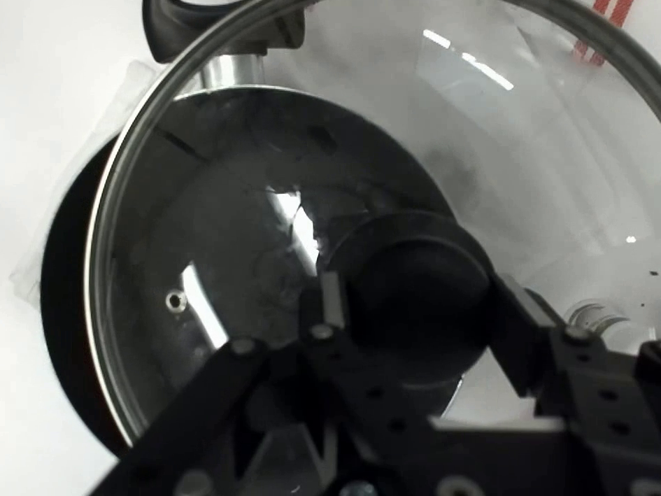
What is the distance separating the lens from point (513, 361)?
0.480ft

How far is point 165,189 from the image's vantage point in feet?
0.677

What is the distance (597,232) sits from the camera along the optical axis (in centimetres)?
38.4

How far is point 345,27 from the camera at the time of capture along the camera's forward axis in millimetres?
357

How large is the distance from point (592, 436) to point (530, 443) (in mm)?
11

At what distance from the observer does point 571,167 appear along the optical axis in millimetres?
376

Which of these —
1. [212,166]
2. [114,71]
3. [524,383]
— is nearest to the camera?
[524,383]

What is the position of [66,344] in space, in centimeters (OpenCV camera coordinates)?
(-15.0, 5.5, 28.7)

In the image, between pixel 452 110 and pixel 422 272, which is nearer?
pixel 422 272

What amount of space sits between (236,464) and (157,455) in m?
0.023

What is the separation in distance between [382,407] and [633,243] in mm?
365

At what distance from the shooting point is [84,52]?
0.361 m

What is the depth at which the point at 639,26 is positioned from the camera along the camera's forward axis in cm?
35.9

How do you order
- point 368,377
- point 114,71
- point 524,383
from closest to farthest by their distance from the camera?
point 368,377, point 524,383, point 114,71

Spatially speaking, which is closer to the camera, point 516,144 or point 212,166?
point 212,166

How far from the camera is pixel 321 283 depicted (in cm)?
15.5

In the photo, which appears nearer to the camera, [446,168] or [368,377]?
[368,377]

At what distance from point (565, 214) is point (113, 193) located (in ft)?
1.033

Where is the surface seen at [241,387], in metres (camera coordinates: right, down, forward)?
(-0.018, 0.028, 0.103)

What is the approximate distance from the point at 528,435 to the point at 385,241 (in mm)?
75

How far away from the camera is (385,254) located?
0.155m

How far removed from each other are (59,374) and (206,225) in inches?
6.28

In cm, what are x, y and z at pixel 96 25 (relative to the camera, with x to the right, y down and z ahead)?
(-16.4, -15.7, 35.8)
